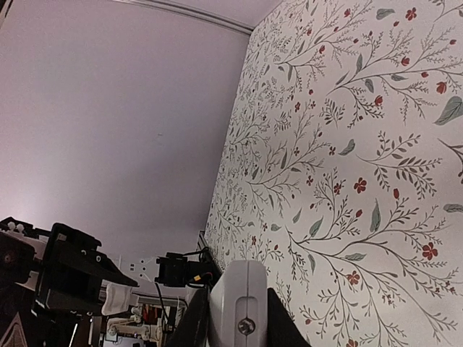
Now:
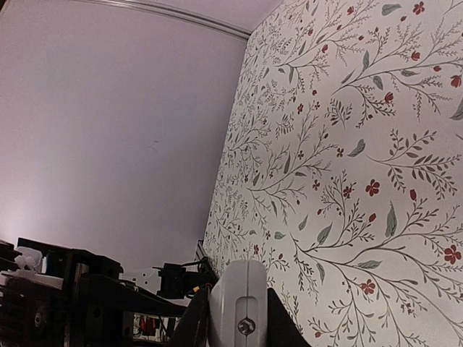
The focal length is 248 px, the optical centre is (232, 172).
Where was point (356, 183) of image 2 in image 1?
[345, 181]
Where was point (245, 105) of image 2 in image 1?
[246, 100]
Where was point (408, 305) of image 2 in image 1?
[388, 296]
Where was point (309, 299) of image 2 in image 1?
[301, 288]
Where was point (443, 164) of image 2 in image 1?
[425, 166]
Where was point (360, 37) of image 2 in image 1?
[355, 40]
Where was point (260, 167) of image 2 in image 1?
[259, 161]
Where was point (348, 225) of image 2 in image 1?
[337, 220]
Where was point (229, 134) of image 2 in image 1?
[231, 128]
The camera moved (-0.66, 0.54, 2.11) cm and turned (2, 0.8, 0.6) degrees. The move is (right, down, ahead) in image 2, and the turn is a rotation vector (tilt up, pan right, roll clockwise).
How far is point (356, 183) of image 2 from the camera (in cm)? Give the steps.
Same point in image 1: (345, 181)
Lens distortion: too large to triangulate
Depth ~ 23.7 cm
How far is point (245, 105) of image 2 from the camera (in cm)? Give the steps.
Same point in image 1: (246, 100)
Lens distortion: small
Without the rotation = (246, 100) rotated by (-2, -0.8, -0.6) degrees = (242, 109)
Parallax in y = 109 - 105 = 4 px, too small to triangulate
Depth ~ 62.7 cm
